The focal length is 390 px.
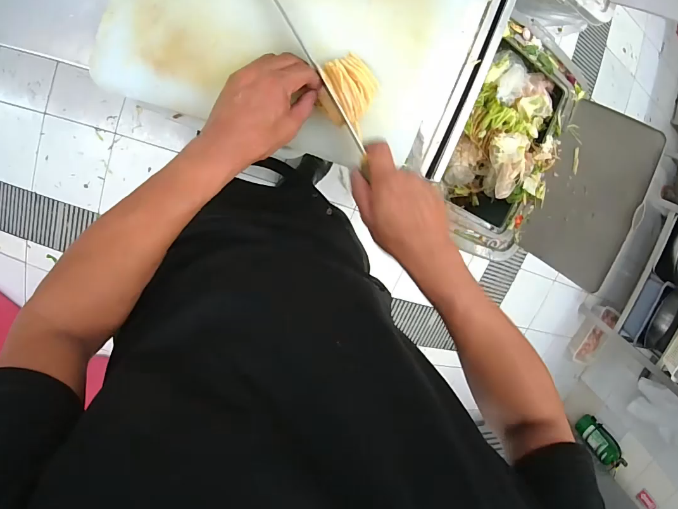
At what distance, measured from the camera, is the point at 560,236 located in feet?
2.304

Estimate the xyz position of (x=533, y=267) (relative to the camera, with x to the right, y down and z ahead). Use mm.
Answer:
(975, 77, 1775)

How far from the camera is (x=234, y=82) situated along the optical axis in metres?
0.323

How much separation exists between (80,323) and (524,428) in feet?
1.372

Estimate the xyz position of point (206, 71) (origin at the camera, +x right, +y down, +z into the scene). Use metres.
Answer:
(-0.141, -0.195, 0.366)

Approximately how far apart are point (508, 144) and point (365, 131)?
0.422m

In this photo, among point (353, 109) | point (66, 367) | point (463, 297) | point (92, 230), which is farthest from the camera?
point (353, 109)

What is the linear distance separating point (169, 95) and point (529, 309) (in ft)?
6.429

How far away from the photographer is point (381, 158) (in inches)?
14.96

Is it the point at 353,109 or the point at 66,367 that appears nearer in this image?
the point at 66,367

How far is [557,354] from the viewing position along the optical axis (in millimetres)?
2254

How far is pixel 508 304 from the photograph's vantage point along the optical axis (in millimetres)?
1802

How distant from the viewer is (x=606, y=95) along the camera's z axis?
1443 mm

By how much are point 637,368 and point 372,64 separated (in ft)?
7.477

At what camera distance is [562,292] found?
1.894 m

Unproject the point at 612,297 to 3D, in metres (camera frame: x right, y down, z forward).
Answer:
(1.777, 0.310, 2.050)

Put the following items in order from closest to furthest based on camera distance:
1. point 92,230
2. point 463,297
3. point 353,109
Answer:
1. point 92,230
2. point 463,297
3. point 353,109

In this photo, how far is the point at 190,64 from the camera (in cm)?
35.9

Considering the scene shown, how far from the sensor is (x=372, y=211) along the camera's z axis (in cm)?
39.1

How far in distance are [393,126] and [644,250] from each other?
2517 mm

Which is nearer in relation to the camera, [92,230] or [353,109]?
[92,230]

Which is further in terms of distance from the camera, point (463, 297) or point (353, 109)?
point (353, 109)

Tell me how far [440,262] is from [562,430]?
8.32 inches
